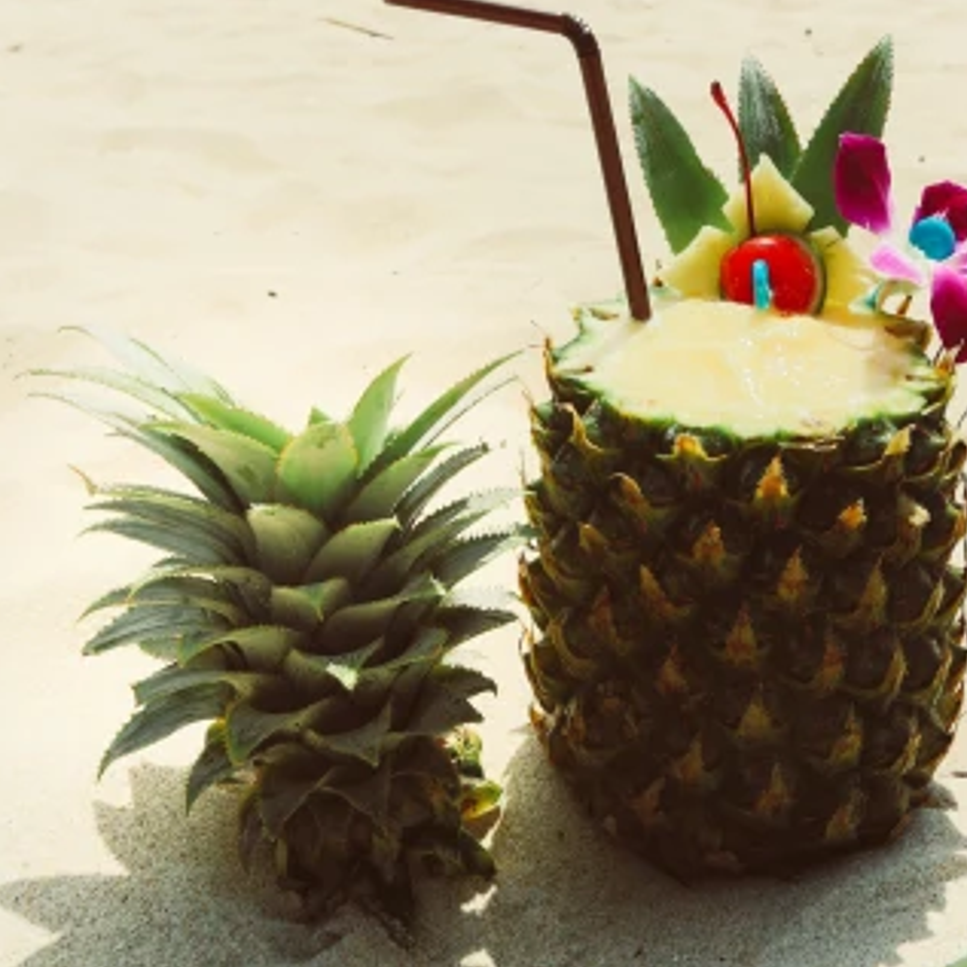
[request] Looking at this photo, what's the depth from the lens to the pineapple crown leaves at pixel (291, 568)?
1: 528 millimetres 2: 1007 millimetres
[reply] 1
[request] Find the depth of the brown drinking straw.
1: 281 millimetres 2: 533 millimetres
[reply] 2
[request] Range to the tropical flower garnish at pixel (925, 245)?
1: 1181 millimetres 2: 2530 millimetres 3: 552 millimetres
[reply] 3
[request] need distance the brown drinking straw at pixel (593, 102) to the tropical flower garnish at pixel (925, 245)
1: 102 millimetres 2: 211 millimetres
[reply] 1
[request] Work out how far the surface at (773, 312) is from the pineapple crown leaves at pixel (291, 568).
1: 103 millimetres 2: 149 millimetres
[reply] 2
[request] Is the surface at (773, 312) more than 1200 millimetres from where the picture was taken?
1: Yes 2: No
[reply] 2
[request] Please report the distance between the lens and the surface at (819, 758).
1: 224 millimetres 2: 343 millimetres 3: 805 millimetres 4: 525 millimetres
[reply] 4
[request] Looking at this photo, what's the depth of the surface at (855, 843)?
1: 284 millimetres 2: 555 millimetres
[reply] 2
